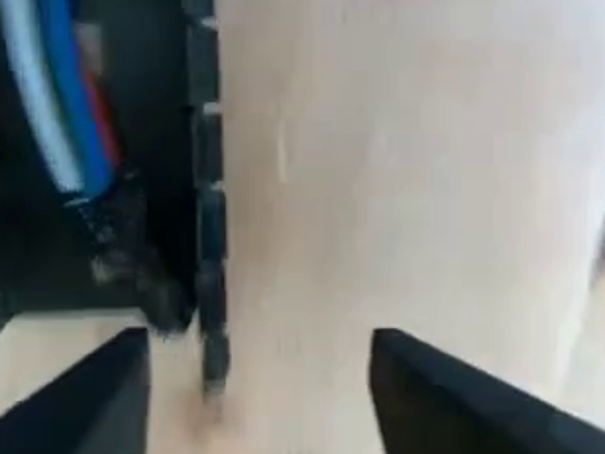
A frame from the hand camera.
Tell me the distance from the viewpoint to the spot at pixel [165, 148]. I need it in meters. 0.142 m
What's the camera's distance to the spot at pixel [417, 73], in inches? 6.6 in
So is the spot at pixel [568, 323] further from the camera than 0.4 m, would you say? no
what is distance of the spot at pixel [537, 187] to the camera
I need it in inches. 7.2 in
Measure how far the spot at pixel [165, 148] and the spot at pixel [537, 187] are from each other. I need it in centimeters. 10.1 cm
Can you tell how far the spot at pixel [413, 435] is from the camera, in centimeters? 8.8 cm
